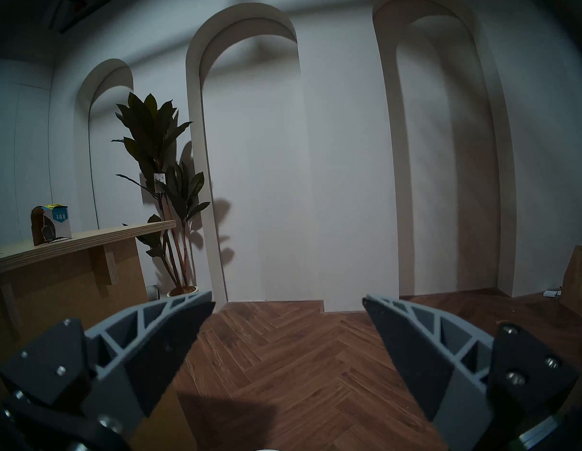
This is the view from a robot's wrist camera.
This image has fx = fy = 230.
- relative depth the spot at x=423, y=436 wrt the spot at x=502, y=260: -0.8 m.
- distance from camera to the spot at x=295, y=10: 1.3 m.
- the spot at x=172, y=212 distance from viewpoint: 1.6 m.
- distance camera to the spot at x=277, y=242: 1.7 m.
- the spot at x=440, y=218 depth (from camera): 1.5 m.
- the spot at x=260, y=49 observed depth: 1.6 m.
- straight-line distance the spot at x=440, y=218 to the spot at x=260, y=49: 1.8 m.
